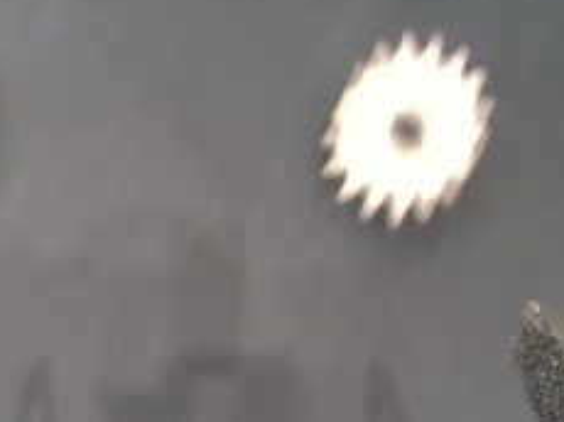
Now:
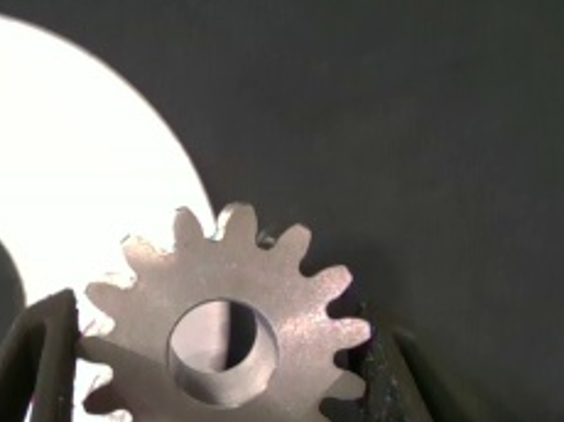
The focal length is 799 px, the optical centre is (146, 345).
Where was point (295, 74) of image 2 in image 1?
out of view
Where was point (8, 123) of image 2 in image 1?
out of view
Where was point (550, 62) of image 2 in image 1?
out of view
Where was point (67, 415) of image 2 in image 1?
on the gripper
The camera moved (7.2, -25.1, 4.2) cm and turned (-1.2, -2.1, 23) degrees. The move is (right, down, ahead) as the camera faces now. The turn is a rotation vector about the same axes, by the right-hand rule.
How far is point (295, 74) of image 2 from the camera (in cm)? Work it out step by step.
In image 1: out of view, so can't triangulate
Depth by eye ≈ 18.1 cm
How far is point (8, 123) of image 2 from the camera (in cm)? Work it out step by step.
In image 1: out of view, so can't triangulate
Depth by eye ≈ 17.5 cm
